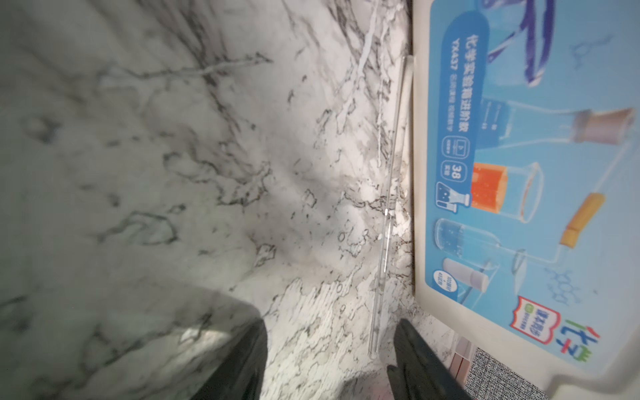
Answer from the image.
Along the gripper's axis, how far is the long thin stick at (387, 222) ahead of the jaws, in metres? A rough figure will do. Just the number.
0.07
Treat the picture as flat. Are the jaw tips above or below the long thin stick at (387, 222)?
below
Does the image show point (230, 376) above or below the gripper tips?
below
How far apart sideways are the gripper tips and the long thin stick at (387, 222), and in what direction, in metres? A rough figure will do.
right: 0.04
